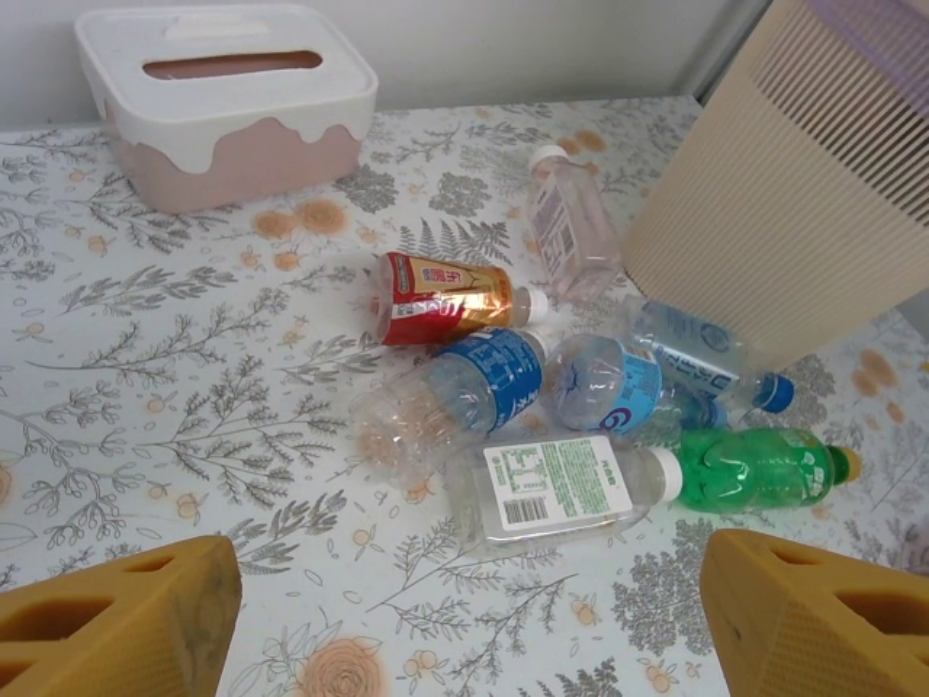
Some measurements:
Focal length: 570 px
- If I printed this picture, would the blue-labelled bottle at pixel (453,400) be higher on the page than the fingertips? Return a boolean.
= true
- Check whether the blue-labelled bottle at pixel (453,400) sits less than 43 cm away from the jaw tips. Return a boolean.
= true
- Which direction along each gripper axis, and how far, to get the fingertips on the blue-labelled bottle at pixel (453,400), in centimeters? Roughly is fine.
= left 1; down 11; forward 24
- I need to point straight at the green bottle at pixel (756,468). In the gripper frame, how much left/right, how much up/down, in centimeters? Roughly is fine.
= right 20; down 17
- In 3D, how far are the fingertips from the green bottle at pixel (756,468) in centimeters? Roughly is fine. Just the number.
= 37
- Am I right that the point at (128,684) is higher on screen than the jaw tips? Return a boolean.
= false
